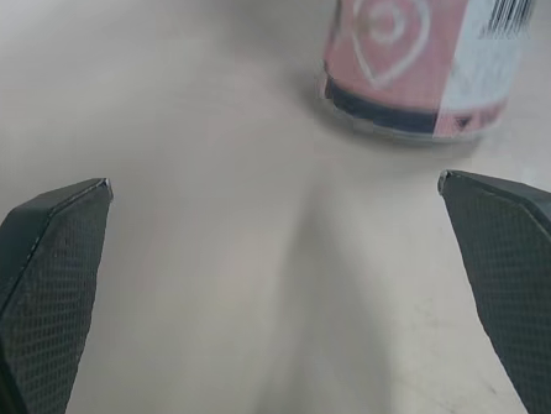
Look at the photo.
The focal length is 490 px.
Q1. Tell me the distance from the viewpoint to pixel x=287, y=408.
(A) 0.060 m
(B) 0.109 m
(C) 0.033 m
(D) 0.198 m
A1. (B) 0.109 m

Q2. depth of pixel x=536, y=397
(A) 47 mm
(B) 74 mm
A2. (B) 74 mm

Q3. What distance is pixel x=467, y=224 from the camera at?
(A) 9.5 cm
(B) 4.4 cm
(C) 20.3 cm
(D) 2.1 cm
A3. (A) 9.5 cm

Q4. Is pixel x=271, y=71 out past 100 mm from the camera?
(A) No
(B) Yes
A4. (B) Yes

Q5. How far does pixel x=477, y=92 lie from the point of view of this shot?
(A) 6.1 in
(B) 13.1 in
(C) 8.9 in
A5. (A) 6.1 in

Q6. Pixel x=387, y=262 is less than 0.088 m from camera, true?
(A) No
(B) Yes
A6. (A) No

